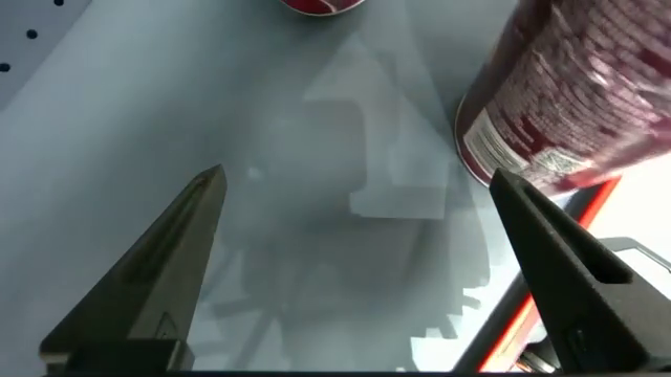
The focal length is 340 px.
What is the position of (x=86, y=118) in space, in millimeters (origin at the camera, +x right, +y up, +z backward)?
(-145, 47, -203)

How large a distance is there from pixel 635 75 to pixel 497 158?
0.196 feet

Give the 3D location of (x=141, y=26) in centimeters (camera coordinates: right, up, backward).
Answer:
(-11.6, 10.4, -20.8)

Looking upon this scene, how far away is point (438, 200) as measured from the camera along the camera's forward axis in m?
0.160

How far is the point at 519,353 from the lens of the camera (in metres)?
0.144

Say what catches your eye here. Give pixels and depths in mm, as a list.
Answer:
- maroon can (567, 105): 91 mm

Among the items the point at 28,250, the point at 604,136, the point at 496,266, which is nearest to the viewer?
the point at 604,136

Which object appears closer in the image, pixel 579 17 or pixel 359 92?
pixel 579 17

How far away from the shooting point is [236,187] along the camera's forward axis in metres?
0.178

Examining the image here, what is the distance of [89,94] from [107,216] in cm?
7.7

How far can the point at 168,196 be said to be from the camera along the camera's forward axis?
18.4 centimetres

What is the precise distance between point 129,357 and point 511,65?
12.2 cm

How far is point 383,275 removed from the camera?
15.8 cm

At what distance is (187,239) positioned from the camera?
93 mm

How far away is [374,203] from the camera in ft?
0.540

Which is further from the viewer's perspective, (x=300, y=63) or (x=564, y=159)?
(x=300, y=63)

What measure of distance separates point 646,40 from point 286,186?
0.138 m

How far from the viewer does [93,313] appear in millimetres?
70
